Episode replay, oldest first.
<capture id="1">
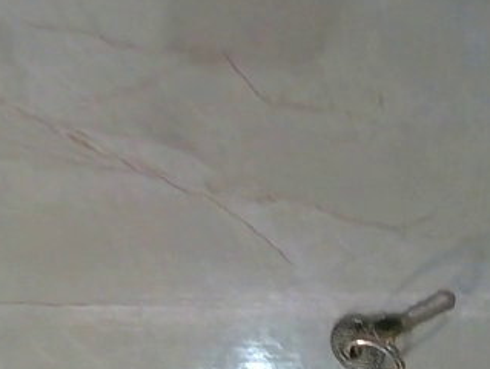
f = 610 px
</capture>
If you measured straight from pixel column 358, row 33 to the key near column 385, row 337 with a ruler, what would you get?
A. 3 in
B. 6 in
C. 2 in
A.
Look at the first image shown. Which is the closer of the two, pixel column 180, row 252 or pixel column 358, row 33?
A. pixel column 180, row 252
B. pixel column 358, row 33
B.
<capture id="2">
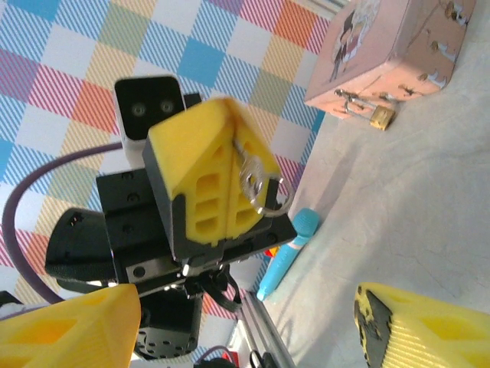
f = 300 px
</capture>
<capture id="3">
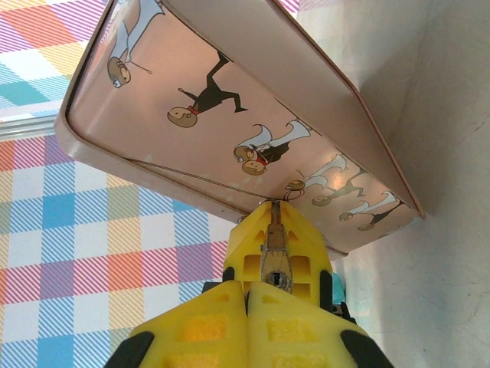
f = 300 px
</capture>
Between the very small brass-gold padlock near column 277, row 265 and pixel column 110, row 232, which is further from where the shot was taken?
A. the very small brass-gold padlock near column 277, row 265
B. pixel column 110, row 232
B.
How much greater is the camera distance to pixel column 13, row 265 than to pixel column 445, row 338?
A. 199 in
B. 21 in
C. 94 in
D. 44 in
B.
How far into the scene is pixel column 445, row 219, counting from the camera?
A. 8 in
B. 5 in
A.
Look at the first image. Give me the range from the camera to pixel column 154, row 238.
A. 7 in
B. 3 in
A.
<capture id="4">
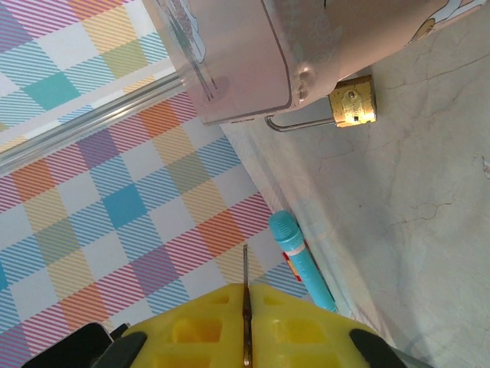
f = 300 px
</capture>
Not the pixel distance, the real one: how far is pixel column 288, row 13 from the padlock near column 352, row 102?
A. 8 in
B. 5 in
B.
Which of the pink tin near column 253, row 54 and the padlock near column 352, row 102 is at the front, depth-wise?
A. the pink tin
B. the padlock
A.
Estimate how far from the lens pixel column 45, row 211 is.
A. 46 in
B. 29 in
B.
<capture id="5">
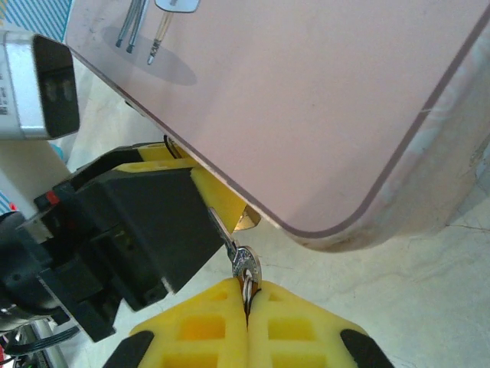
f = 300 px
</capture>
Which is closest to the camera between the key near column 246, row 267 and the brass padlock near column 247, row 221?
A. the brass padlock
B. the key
B.
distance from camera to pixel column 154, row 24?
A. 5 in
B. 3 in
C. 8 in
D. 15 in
A.
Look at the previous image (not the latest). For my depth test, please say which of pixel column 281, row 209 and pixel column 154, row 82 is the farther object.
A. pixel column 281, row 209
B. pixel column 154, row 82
B.
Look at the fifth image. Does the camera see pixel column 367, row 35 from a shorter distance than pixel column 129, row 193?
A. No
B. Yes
B.
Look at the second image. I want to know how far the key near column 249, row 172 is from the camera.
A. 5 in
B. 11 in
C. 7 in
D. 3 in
A.
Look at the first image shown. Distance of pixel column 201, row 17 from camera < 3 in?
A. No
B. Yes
A.
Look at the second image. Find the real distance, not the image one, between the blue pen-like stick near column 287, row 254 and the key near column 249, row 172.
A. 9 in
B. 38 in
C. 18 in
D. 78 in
C.
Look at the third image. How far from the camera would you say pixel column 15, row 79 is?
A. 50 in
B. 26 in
B.
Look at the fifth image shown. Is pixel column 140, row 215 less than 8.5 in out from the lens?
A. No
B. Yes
B.
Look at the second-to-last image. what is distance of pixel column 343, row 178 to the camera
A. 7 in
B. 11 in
B.
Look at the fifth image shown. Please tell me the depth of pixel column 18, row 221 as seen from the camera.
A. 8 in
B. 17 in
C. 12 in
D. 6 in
D.
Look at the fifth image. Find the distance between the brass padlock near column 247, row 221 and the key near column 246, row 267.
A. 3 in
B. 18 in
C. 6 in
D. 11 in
A.
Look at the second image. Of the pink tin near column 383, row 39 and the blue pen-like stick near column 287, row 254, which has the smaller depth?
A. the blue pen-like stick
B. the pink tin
B.
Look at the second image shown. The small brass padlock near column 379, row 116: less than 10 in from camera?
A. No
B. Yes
A.
